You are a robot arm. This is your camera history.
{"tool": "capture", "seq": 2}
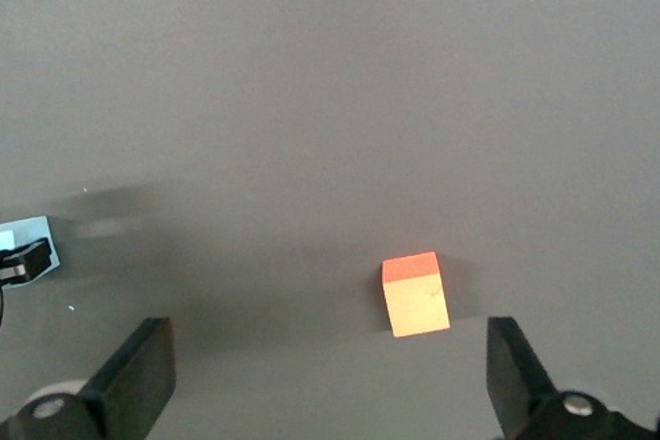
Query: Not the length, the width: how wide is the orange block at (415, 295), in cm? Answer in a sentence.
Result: From the image, the width of the orange block at (415, 295) is estimated at 6.3 cm.
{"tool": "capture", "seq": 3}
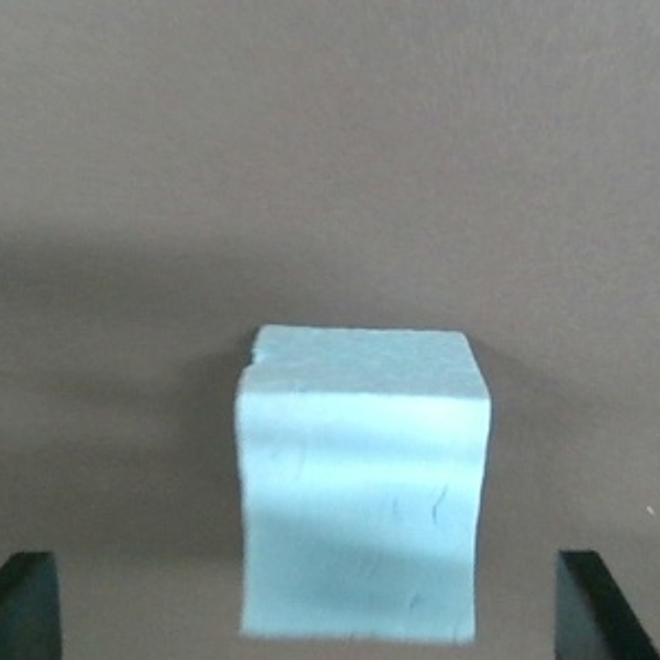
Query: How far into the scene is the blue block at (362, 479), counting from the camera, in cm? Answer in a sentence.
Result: The distance between the lens and the blue block at (362, 479) is 19.3 cm.
